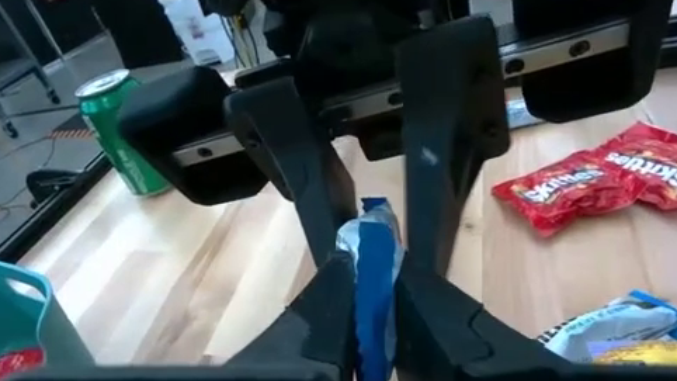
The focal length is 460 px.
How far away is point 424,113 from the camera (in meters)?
0.14

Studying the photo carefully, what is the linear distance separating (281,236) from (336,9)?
24.3cm

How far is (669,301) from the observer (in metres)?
0.25

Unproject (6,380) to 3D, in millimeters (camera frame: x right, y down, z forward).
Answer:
(-26, 15, 34)

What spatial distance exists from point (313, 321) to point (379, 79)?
0.11 meters

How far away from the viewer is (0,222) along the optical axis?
2492mm

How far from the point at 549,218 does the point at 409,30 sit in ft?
0.65

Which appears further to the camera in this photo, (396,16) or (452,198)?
(396,16)

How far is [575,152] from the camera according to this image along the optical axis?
13.83 inches

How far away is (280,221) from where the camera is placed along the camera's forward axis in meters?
0.39

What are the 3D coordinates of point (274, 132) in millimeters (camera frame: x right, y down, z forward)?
(-21, -19, 150)

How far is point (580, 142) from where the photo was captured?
1.211 ft

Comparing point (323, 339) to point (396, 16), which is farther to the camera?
point (396, 16)

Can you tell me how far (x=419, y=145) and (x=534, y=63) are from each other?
54mm

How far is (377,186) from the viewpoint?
0.39 meters

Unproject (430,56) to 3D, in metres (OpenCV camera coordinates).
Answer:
(0.027, -0.039, 0.135)

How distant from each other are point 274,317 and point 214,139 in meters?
0.17

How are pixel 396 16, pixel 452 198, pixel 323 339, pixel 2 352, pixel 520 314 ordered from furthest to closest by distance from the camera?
pixel 2 352 > pixel 520 314 > pixel 396 16 > pixel 452 198 > pixel 323 339

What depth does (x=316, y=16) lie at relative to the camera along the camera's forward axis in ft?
0.53

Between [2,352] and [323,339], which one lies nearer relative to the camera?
[323,339]

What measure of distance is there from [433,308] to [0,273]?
34.0 centimetres

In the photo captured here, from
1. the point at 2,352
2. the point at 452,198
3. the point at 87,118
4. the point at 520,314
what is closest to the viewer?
the point at 452,198

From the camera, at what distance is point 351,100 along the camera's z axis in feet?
0.54
